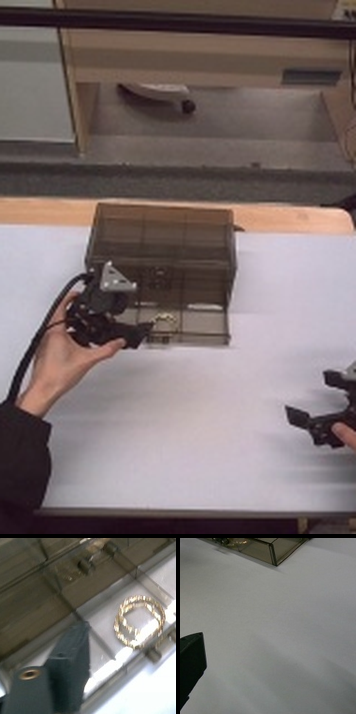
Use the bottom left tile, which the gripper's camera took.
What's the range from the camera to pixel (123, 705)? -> Around 15.6 cm
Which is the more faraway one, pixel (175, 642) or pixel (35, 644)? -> Pixel (35, 644)
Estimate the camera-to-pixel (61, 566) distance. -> Around 14.7 cm
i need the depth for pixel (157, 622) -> Around 18.0 cm
